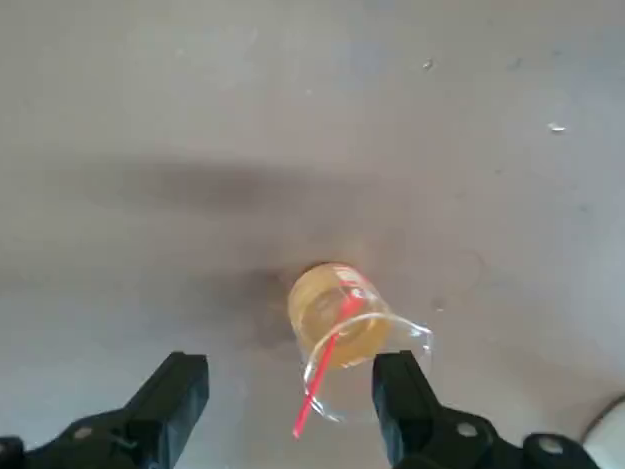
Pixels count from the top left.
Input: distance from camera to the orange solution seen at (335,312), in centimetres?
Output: 23.6 centimetres
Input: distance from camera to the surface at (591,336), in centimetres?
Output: 38.7 centimetres
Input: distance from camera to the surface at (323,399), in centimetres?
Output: 24.6 centimetres
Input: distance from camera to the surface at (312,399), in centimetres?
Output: 23.2 centimetres
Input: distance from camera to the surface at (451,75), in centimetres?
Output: 28.2 centimetres
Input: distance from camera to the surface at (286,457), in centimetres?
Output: 35.7 centimetres
